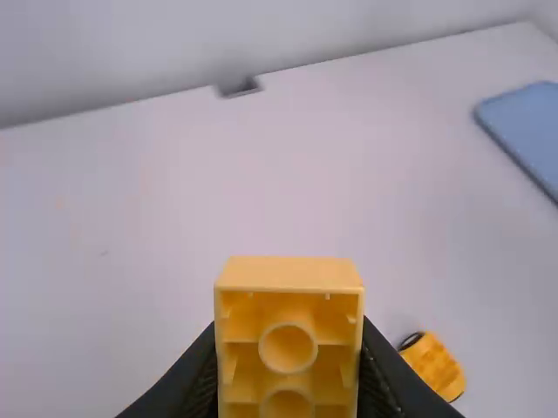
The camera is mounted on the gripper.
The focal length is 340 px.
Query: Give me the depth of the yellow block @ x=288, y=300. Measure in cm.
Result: Around 8.2 cm.
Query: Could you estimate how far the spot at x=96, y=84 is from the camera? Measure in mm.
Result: Around 403 mm.
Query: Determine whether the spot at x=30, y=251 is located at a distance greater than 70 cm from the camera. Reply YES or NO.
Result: NO.
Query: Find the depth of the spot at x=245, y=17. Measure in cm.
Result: Around 43.6 cm.
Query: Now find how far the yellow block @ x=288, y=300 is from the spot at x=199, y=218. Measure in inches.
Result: Around 11.7 in.
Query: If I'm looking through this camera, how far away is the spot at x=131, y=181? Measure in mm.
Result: Around 367 mm.
